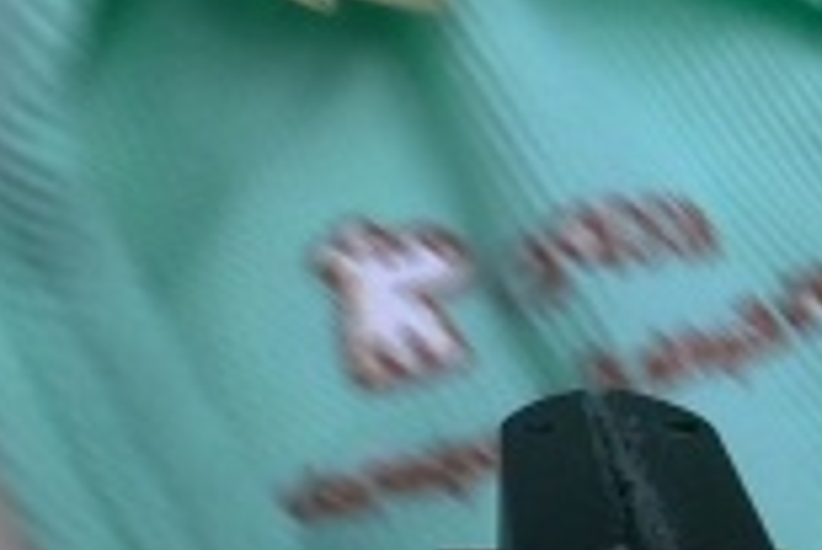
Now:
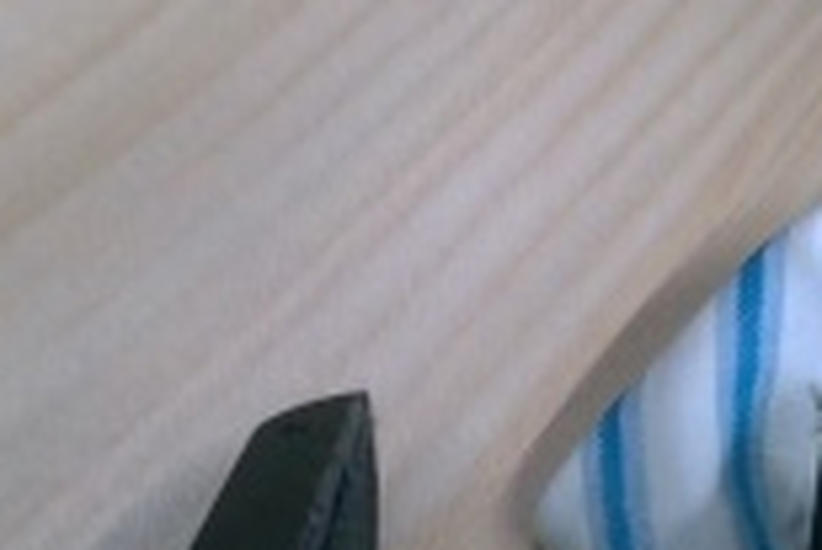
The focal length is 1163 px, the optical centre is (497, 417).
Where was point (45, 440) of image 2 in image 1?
out of view
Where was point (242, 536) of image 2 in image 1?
on the gripper
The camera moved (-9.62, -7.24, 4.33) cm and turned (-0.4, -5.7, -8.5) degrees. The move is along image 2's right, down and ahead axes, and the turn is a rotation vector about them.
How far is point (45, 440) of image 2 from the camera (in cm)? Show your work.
Match in image 1: out of view, so can't triangulate
Depth by eye ~ 11.4 cm
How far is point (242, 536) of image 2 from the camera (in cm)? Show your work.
Match in image 1: it moves with the camera, so can't triangulate
Depth by eye ~ 7.6 cm
